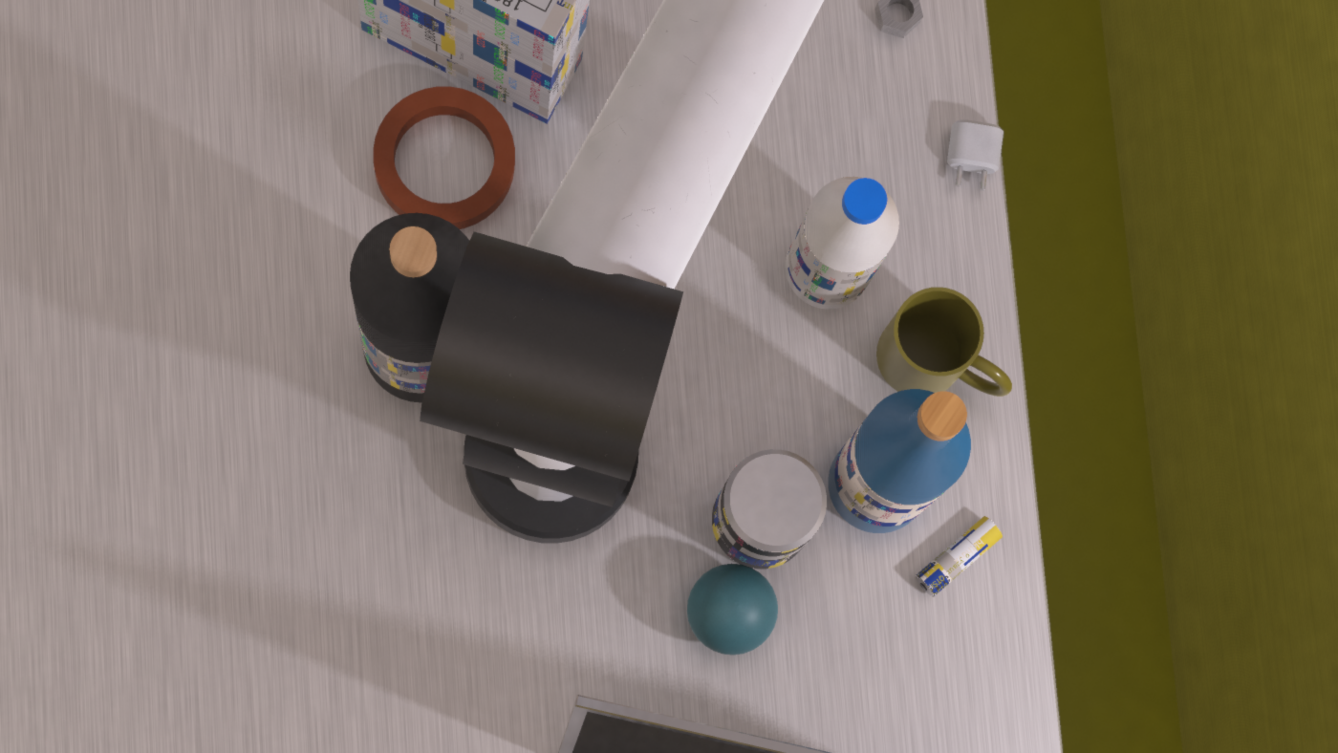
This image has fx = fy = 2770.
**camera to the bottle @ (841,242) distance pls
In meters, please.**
It's roughly 1.95 m from the lens.

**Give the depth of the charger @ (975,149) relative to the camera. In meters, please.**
The depth is 2.12 m.

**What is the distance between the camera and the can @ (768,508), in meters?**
The camera is 1.97 m from the can @ (768,508).

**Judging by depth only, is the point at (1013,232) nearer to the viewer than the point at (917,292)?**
no

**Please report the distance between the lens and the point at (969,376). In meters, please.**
About 2.08 m.

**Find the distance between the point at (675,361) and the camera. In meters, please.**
2.10 m or so.

